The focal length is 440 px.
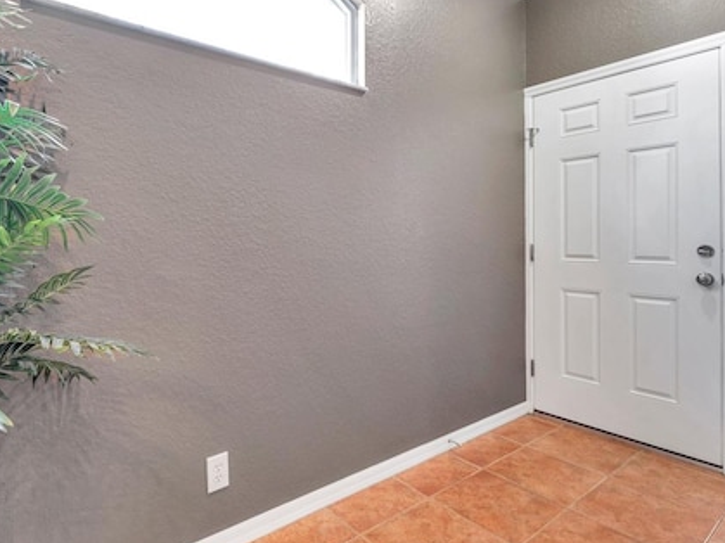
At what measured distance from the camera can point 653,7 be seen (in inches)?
94.8

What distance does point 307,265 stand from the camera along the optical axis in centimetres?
185

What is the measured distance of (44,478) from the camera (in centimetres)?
127

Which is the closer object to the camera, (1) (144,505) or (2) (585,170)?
(1) (144,505)

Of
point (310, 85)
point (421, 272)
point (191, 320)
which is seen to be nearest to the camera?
point (191, 320)

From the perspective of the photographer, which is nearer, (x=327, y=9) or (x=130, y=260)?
(x=130, y=260)

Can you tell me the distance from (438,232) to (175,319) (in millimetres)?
1439

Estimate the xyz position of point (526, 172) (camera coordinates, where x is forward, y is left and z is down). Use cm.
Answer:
(292, -104, -65)

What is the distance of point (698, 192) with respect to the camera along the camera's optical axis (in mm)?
2333

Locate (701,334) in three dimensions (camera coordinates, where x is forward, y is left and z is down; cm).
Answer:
(239, -166, 30)

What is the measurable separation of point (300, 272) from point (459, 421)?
137 centimetres

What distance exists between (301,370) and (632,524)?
56.1 inches

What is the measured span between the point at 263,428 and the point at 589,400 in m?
1.99

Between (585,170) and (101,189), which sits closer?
(101,189)

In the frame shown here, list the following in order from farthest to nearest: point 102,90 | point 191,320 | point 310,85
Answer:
1. point 310,85
2. point 191,320
3. point 102,90

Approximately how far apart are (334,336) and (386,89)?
3.94ft

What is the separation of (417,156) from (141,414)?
66.7 inches

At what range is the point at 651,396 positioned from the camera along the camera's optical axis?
2557mm

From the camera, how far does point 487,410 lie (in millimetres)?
2758

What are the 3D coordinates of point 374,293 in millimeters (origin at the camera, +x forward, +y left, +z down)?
(2126, -46, 96)

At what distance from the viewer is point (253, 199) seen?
1662 mm

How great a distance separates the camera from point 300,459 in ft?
6.18

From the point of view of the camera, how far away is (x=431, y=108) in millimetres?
2329
